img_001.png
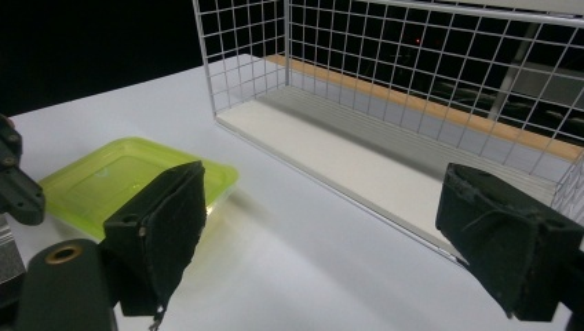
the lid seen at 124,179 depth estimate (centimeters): 33.3
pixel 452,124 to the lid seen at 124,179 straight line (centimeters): 43.3
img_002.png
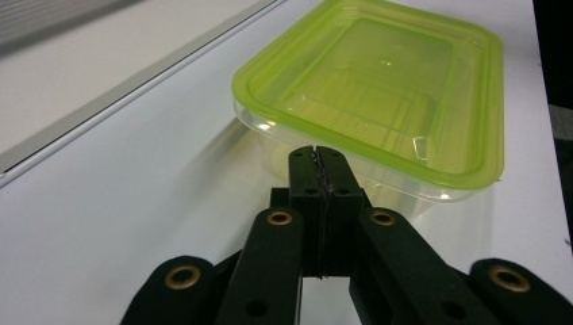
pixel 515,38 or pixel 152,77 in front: pixel 152,77
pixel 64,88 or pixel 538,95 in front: pixel 64,88
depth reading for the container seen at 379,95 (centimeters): 21.4
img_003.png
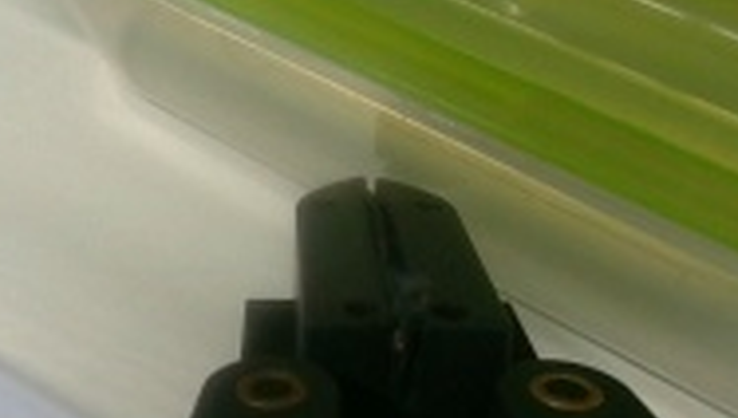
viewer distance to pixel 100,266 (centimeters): 12.2
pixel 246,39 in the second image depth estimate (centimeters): 25.3
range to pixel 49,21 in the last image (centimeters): 14.8
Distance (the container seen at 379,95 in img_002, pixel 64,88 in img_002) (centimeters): 20.2
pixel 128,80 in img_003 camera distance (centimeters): 13.9
